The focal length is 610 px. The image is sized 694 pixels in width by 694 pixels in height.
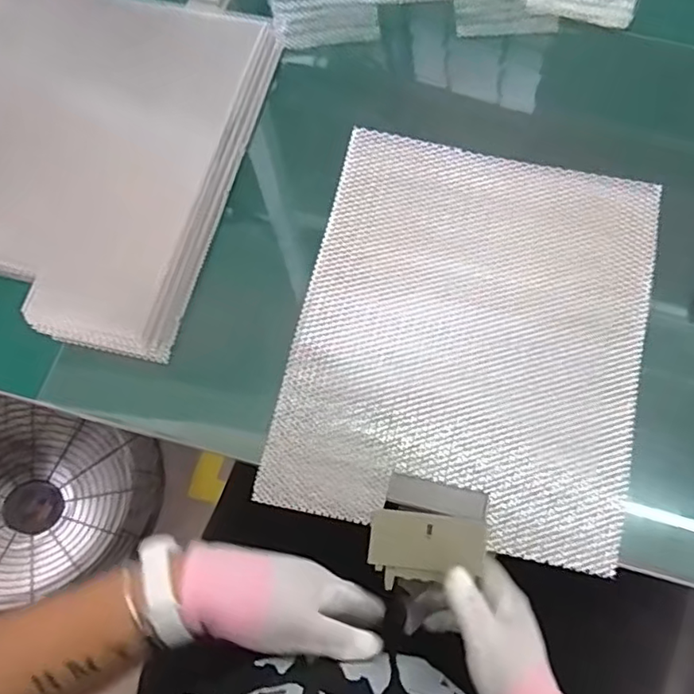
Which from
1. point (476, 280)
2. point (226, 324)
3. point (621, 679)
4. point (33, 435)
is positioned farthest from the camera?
point (226, 324)

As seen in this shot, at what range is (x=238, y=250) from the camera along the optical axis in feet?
3.288

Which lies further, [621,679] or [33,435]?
[33,435]

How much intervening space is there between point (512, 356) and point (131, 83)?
17.33 inches

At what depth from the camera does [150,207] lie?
63.5 centimetres

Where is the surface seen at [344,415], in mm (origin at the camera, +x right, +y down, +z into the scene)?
(-1, 54, 474)

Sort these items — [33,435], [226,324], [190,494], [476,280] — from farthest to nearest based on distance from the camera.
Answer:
[190,494], [226,324], [33,435], [476,280]

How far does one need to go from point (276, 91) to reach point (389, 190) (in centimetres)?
64.0

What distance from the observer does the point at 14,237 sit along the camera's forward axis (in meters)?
0.574

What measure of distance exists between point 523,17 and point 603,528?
0.481 metres

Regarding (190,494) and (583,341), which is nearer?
(583,341)

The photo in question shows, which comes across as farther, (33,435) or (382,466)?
(33,435)

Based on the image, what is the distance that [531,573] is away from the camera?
67.8 cm

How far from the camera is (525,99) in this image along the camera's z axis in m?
1.204

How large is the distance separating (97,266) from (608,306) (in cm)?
47.9

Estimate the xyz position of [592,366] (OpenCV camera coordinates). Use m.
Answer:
(0.198, 0.015, 0.474)

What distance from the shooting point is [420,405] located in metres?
0.474

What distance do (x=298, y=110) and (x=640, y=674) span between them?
99.9 cm

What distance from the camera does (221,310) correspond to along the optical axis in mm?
1030

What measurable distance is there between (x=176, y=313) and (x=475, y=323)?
0.248 meters

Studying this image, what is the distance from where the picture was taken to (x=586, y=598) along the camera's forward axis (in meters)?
0.629

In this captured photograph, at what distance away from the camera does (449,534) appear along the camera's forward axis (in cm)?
43.9

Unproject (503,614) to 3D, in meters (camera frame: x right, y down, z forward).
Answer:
(0.113, 0.193, 0.418)
